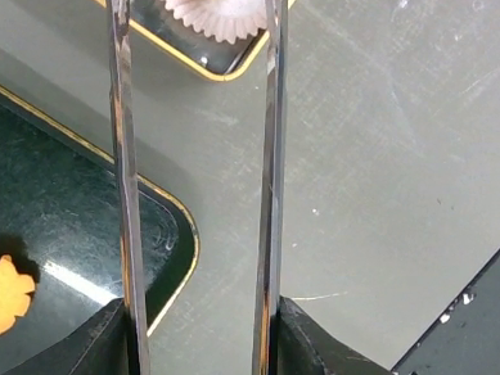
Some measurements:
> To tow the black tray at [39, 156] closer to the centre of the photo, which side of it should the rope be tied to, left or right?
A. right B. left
A.
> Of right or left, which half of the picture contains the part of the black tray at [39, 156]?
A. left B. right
A.
